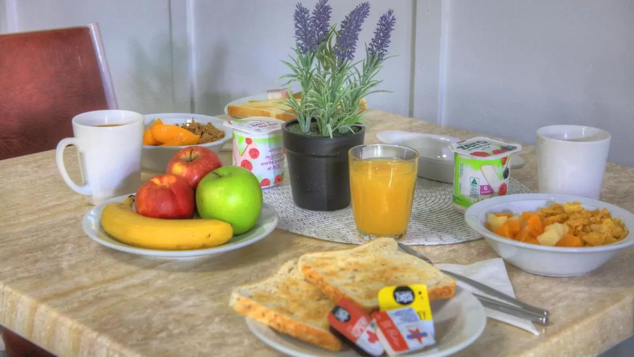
Calculate the distance from the toast slice at (x=371, y=273) to the yellow banana at (x=162, y=230). (Unit: millimetres) Roughly is fine. Return JSON. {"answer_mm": 222}
Estimate the camera's range to the yellow banana at (x=162, y=230). (Unit: millimetres) Roughly is fine. Return JSON. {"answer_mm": 1040}
Report the depth value at the toast slice at (x=371, y=273). (Unit: millimetres) Roughly is fine. Return JSON. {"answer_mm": 978}
Tell me the distance between the camera and the surface at (x=306, y=55). (Unit: millimetres) Roughly is fine. Return JSON. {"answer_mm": 1154}
